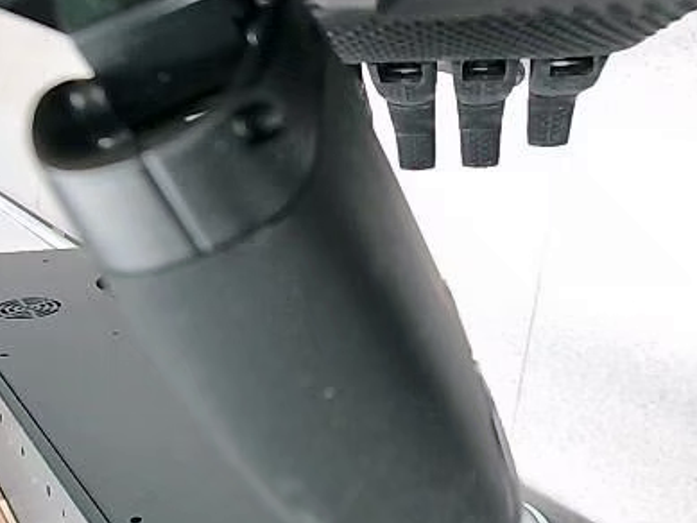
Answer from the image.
Checking: how far is the spot at (597, 215) from my camera right now?
1) 0.59 m
2) 0.99 m
Answer: 1
Check whether the distance from the camera to the spot at (588, 441) is below 0.5 m.
1) Yes
2) No
Answer: 2
Please tell me the depth of the spot at (595, 339) as seen from the camera.
1) 0.61 m
2) 1.00 m
Answer: 1
Give the depth of the spot at (669, 495) relative to the camera.
1) 0.57 m
2) 0.27 m
Answer: 1
I'd like the distance from the camera to the spot at (676, 197).
1) 0.27 m
2) 1.03 m
3) 0.53 m
Answer: 3
Estimate how far from the lens the spot at (676, 244) is.
1) 0.35 m
2) 0.23 m
3) 0.81 m
4) 0.54 m
Answer: 4
How far from the camera would you say the spot at (669, 230) is?
1) 0.54 m
2) 0.19 m
3) 0.32 m
4) 0.91 m
Answer: 1
